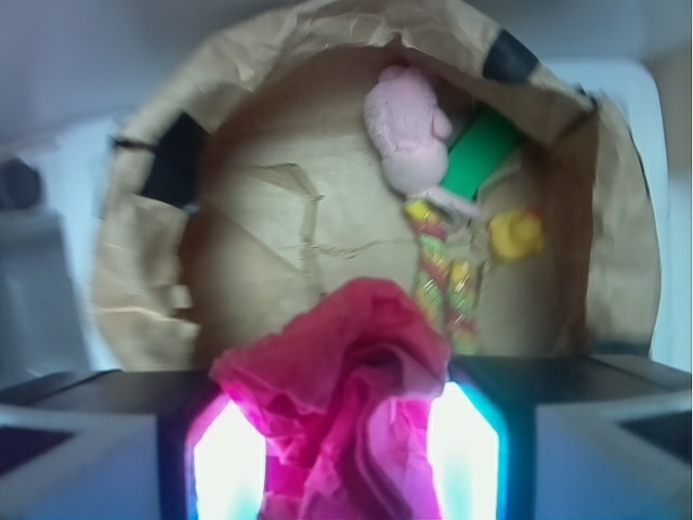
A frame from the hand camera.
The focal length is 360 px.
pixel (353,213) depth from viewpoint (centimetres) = 24.2
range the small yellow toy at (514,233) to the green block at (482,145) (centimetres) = 6.0
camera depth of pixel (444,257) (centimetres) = 23.6
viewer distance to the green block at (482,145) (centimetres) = 22.0
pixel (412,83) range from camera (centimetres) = 20.6
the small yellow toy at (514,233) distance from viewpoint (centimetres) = 22.7
